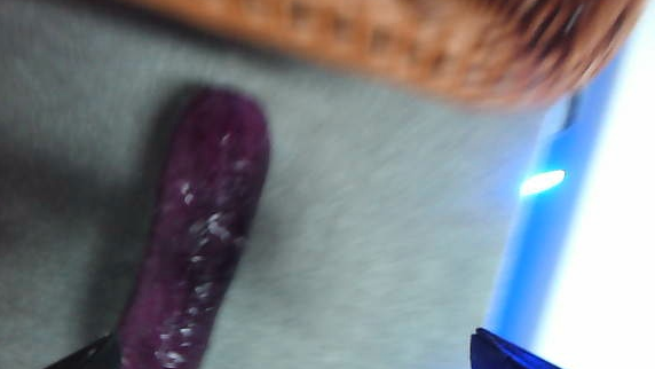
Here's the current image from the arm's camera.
Figure out whether the purple eggplant lies left or right of the hand. Left.
Along the viewing direction, how far away is the purple eggplant? Measure in metres. ~0.176 m.
